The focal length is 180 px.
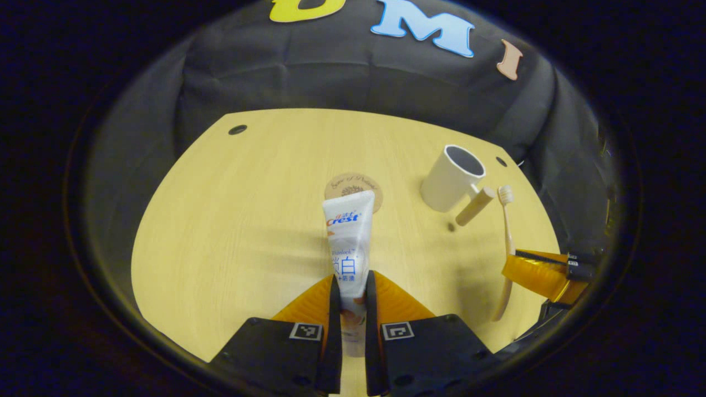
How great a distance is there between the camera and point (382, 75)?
0.51m

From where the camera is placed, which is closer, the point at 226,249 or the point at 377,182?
the point at 226,249

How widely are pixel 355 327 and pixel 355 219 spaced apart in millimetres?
96

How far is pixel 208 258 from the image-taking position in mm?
190

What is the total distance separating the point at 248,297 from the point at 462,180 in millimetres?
357

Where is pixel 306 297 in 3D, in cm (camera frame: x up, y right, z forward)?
(-7.7, -3.2, 10.2)

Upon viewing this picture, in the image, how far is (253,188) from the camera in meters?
0.29

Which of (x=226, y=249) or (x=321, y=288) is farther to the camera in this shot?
(x=226, y=249)

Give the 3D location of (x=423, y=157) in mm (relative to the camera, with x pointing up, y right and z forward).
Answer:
(117, 176, 409)

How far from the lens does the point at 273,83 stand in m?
0.53

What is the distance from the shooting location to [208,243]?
206mm

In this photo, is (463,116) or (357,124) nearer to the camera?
(357,124)

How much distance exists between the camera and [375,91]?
0.57m

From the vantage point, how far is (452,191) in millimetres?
253

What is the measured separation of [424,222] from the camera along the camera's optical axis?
0.29 meters

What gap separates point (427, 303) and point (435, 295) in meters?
0.02

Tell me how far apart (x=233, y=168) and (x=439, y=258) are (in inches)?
17.68

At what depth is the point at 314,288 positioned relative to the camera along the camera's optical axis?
116 mm

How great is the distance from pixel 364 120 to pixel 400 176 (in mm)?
276

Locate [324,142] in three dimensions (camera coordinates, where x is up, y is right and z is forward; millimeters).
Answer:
(154, -69, 404)

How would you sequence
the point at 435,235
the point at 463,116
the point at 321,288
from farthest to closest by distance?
the point at 463,116, the point at 435,235, the point at 321,288

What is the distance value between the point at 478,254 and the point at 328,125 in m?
0.51

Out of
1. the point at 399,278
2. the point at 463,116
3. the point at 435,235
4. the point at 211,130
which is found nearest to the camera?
the point at 399,278
